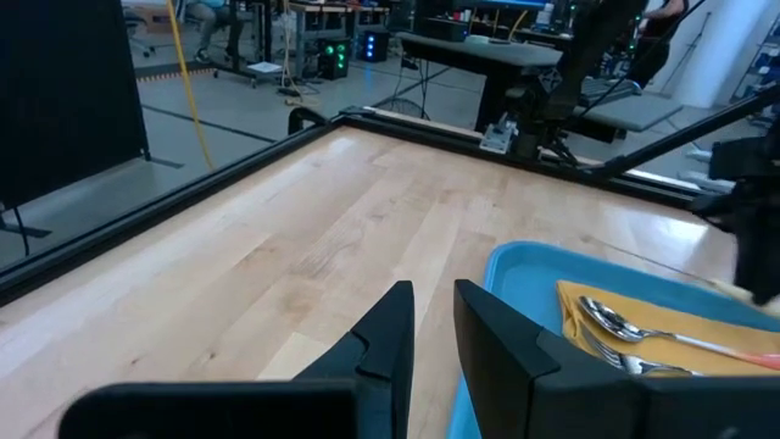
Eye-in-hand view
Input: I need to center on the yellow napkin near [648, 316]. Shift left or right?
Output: For the yellow napkin near [648, 316], it's right.
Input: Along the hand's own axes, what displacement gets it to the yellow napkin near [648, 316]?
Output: Move the gripper 24.8 centimetres to the right, 16.8 centimetres down and 24.5 centimetres forward.
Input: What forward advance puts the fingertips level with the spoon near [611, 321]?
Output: Something like 22.1 centimetres.
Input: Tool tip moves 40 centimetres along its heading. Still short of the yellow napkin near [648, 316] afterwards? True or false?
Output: false
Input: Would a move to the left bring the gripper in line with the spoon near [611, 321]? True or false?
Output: false
